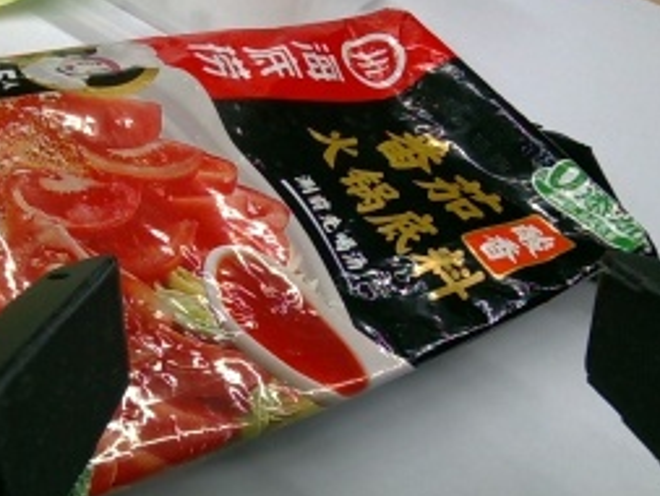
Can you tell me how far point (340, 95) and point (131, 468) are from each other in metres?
0.14

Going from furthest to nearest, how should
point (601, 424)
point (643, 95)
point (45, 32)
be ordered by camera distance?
point (643, 95) → point (45, 32) → point (601, 424)

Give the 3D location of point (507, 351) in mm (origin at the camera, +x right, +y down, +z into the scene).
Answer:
(54, 31, 176)

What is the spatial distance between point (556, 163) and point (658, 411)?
0.402ft

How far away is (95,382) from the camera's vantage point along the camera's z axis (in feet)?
0.25

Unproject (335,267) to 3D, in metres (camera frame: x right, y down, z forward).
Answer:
(0.001, 0.005, 0.153)

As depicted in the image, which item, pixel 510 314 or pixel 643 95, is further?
pixel 643 95

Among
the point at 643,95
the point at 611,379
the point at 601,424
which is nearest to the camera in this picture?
the point at 611,379

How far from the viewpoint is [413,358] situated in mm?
137

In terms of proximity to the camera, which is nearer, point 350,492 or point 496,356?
point 350,492

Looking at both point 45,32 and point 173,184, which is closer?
point 173,184

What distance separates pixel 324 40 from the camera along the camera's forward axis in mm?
217

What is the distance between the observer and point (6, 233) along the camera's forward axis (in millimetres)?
122

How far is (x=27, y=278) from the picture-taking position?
11.7cm

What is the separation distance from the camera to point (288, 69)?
0.20 m

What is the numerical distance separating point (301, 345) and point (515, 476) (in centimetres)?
6.9

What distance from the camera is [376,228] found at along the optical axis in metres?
0.16

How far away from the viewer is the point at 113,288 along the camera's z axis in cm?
8.5

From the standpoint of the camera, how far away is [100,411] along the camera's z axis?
0.08 meters

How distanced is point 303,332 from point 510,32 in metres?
0.25

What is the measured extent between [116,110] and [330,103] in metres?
0.07

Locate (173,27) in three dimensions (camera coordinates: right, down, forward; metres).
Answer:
(-0.069, -0.097, 0.244)

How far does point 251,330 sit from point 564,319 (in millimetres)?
110
